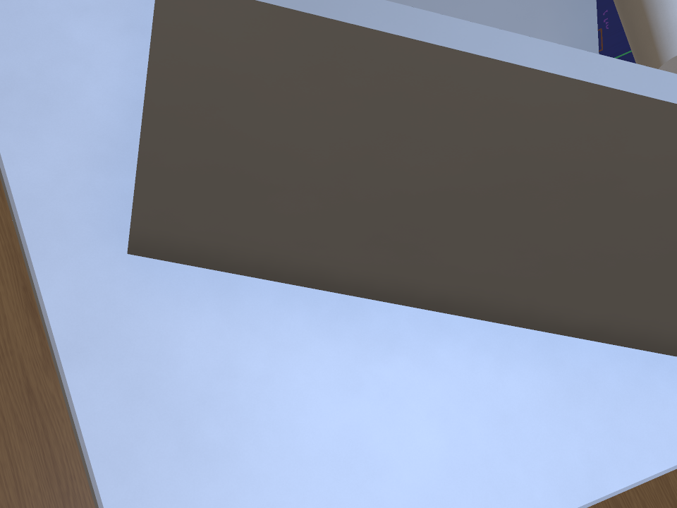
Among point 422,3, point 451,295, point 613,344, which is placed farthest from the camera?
point 422,3

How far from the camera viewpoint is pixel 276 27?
0.309 m

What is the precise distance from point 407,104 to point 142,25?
265 millimetres

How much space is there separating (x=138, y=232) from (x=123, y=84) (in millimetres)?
113

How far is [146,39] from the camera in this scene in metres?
0.544

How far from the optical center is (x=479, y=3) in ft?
2.039

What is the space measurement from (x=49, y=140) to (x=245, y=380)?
0.569 feet

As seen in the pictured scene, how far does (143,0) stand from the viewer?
21.86 inches

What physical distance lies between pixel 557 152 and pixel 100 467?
260 millimetres

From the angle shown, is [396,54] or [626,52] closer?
[396,54]

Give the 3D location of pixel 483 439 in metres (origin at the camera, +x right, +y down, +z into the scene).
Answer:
(0.079, 0.102, 0.492)

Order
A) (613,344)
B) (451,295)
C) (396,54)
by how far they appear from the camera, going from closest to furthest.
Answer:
(396,54) < (451,295) < (613,344)

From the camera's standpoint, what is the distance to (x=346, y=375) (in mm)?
488

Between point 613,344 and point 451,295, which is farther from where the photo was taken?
point 613,344

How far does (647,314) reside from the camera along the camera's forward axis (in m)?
0.495

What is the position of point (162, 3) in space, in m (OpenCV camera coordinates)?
(-0.059, -0.084, 0.303)

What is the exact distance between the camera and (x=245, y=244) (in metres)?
0.461

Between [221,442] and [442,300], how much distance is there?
14.4 cm

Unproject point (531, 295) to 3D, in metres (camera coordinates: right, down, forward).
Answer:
(0.104, 0.022, 0.486)

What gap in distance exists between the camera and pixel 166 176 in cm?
40.6

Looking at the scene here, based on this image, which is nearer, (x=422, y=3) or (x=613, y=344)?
(x=613, y=344)

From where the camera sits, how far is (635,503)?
1.523 meters

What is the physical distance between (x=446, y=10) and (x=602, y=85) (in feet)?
1.014
